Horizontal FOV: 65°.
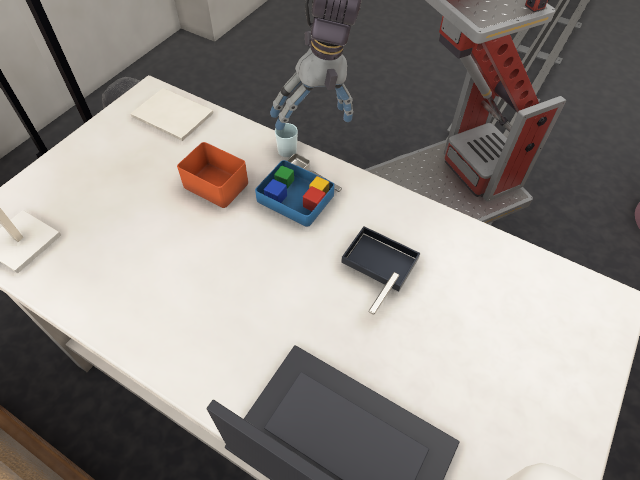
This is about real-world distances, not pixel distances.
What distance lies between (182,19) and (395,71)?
49.48 inches

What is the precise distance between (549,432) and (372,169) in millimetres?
1211

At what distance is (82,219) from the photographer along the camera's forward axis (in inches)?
45.55

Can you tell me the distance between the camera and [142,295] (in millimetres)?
1043

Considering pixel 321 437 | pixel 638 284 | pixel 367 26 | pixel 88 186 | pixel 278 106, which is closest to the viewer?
pixel 321 437

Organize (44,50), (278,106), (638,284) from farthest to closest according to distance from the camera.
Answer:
(44,50)
(638,284)
(278,106)

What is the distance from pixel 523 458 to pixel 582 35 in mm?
2870

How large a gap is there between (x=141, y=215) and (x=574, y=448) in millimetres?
994

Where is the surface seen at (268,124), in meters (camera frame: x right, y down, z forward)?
(-0.252, -0.566, 2.474)

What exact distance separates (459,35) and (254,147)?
59.2cm

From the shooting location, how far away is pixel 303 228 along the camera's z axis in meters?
1.149

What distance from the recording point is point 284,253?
1108 mm

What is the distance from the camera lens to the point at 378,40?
9.518ft

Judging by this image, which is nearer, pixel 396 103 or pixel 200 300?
pixel 200 300

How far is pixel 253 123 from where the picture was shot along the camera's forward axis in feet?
4.441

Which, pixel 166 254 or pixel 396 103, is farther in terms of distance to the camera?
pixel 396 103

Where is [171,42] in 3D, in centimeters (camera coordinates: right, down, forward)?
(-84.4, -112.3, 286.8)

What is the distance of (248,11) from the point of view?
302.5 centimetres

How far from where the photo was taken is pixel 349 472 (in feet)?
2.732

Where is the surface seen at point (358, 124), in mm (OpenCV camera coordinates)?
(189, -568, 2481)

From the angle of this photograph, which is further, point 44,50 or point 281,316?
point 44,50

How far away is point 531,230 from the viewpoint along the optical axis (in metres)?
2.108

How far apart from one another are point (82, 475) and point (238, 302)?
78.4cm
